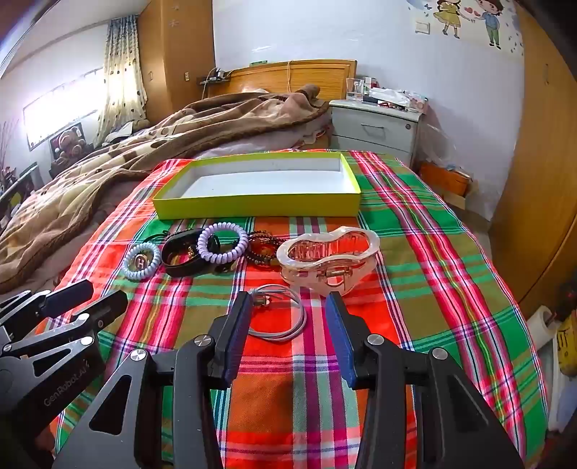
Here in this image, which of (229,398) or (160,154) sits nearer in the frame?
(229,398)

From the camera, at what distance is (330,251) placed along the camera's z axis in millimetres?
199

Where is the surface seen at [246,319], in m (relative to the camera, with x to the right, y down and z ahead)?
(-0.020, 0.037, 0.101)

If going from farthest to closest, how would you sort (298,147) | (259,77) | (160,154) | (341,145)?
(259,77)
(341,145)
(298,147)
(160,154)

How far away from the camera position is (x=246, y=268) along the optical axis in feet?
0.684

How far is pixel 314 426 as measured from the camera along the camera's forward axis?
0.102 metres

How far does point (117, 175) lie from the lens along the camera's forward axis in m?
0.433

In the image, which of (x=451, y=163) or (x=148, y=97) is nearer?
(x=451, y=163)

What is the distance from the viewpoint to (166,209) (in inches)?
10.68

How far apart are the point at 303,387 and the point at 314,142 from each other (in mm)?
978

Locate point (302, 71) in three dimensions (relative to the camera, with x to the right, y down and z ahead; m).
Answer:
(0.104, -1.126, 1.145)

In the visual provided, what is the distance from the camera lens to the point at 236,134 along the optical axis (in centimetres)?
64.2

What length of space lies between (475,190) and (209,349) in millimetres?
1333

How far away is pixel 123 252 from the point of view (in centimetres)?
23.1

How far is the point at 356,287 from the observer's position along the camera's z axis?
0.189 metres

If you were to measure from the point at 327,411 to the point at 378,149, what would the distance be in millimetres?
963

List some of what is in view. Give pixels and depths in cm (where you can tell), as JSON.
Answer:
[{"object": "window", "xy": [61, 115]}, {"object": "grey nightstand", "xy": [375, 126], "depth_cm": 78.7}, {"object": "spotted curtain", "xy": [122, 72]}, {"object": "white wall", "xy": [324, 32]}]

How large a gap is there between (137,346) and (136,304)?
0.048m
